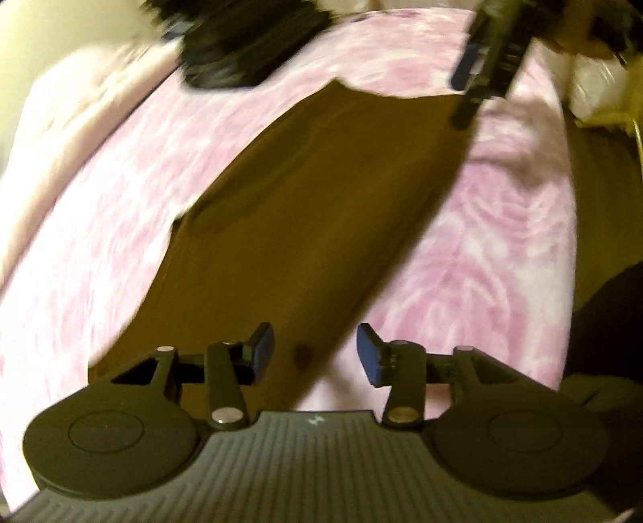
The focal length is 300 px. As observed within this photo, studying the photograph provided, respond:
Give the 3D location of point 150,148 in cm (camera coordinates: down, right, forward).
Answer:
(-22.8, -32.9, 49.8)

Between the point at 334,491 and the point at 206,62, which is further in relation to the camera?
the point at 206,62

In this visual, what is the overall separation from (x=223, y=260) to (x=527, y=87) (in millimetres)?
414

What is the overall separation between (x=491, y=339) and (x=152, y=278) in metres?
0.322

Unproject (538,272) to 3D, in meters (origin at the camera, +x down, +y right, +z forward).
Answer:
(0.008, 0.159, 0.167)

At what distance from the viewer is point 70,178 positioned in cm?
65.2

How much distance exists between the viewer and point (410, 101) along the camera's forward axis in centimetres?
28.8

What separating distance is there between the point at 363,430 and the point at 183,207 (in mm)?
350

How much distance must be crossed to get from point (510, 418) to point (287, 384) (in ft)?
0.516

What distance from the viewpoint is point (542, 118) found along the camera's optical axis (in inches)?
8.93

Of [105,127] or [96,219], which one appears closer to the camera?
[96,219]

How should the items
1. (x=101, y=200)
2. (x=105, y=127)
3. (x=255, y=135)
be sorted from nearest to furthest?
(x=255, y=135)
(x=101, y=200)
(x=105, y=127)

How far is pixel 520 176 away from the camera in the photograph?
0.675ft

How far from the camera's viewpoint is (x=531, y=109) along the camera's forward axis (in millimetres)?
236

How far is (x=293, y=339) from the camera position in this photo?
0.655ft

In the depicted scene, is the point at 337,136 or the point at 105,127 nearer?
the point at 337,136

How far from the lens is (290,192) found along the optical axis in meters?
0.272

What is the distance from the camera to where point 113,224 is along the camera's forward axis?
39.4 cm

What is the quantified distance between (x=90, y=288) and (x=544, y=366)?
506 millimetres

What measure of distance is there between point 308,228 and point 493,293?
0.152 meters

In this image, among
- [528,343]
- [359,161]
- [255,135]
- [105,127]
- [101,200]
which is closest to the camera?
[528,343]

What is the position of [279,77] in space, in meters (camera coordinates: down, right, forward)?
(-0.336, -0.065, 0.463)

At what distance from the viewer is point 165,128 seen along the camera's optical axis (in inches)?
20.53
